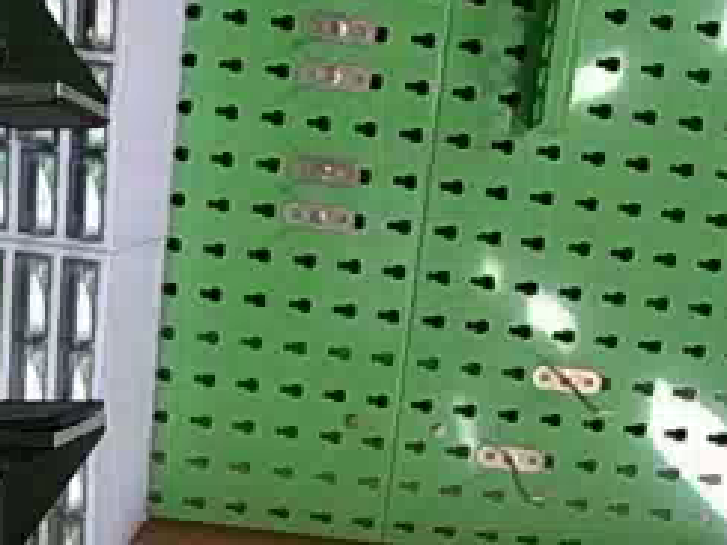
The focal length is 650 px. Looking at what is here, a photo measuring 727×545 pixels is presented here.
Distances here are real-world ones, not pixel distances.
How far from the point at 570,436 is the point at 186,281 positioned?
0.361 metres

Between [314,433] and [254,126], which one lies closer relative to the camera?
[254,126]

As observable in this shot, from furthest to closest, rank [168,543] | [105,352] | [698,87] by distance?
1. [168,543]
2. [698,87]
3. [105,352]

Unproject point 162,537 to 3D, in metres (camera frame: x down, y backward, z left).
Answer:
(0.239, -0.585, 0.181)

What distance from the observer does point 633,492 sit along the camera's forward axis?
0.572 meters

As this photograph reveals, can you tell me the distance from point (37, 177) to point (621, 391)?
0.495m

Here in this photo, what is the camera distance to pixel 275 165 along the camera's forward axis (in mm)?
541

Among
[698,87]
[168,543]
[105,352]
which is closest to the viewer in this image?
[105,352]

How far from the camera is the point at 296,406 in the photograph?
1.860 ft

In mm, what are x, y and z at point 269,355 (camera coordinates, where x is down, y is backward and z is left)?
(72, -562, 81)

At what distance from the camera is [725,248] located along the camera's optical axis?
0.538 meters

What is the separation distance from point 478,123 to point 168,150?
0.253 metres

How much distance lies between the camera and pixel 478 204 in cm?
53.4

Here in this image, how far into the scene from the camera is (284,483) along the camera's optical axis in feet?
1.897

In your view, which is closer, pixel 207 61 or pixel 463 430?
pixel 207 61

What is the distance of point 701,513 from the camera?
575mm

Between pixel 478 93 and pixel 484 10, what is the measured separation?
6.5 centimetres

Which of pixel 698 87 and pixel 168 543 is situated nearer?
pixel 698 87

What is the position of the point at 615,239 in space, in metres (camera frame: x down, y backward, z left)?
(-0.028, -0.540, -0.214)

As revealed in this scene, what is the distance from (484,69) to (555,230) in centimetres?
14.6

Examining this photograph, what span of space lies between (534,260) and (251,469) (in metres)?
0.309

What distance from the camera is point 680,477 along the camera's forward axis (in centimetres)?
56.9

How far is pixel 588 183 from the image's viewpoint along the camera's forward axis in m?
0.532
